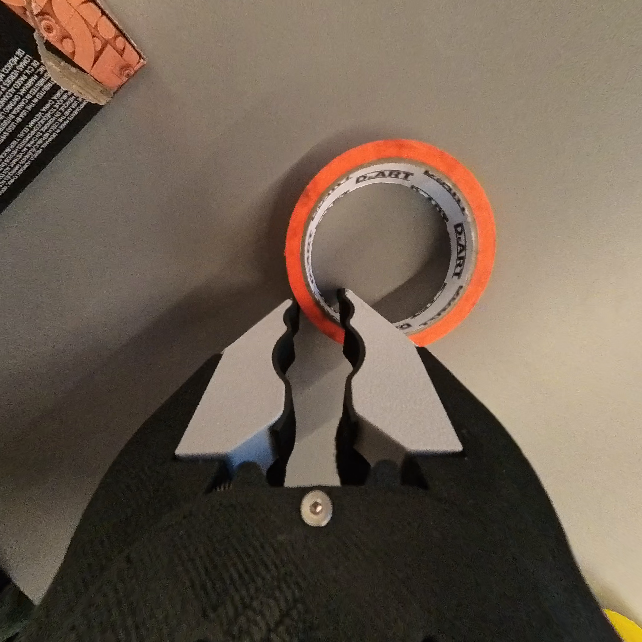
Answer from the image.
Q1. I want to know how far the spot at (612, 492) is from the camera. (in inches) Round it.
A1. 7

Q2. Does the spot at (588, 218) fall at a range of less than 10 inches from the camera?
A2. Yep.

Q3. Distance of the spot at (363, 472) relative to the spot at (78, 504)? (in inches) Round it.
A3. 8

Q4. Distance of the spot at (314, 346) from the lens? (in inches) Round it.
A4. 6

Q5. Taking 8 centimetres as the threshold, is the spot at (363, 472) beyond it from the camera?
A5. Yep.

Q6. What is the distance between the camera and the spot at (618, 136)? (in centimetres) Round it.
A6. 13

